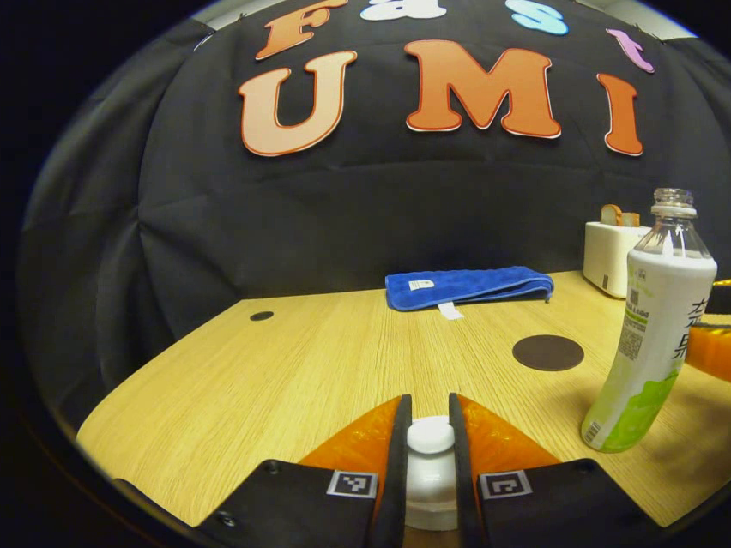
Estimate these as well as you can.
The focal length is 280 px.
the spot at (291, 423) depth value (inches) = 10.0
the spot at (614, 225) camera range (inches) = 15.6
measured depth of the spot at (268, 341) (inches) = 18.7
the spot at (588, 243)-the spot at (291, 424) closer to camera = spot at (291, 424)
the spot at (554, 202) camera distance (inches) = 20.2
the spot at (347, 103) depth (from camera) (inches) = 20.1
